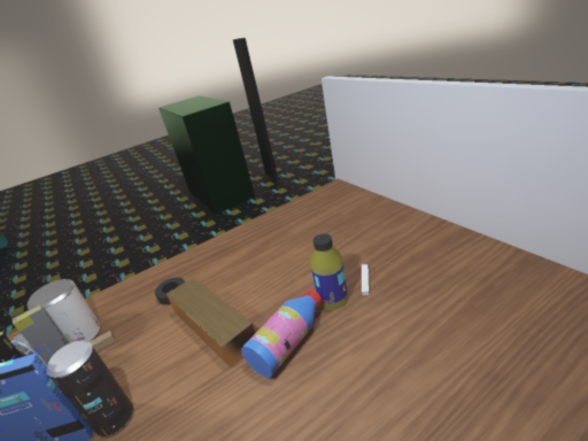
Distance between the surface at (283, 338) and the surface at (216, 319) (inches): 4.8
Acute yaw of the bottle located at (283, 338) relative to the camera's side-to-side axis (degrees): 53
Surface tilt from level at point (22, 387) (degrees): 90
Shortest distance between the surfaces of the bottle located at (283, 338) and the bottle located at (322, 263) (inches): 0.3
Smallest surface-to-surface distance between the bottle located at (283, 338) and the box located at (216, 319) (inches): 0.4
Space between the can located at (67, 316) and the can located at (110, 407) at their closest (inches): 6.5
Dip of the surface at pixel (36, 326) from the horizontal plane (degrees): 90
